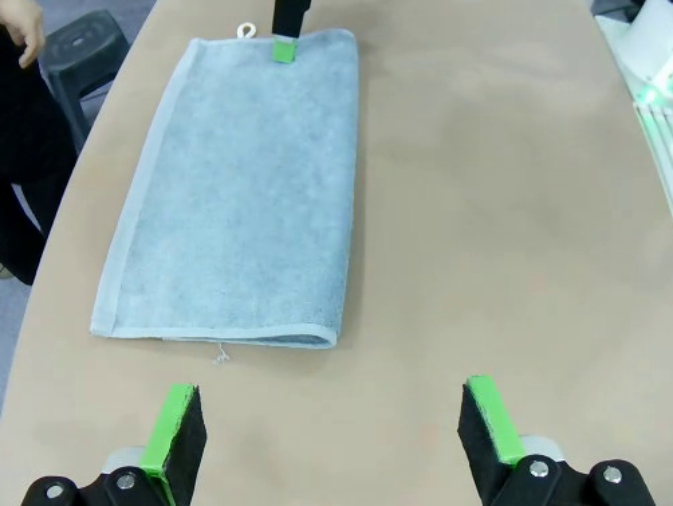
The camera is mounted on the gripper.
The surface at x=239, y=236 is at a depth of 39.1 centimetres.
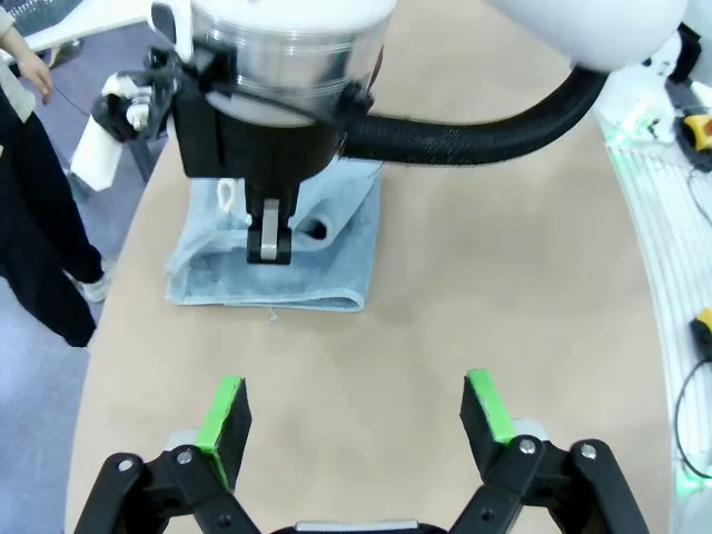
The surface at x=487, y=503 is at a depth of 7.5 centimetres.
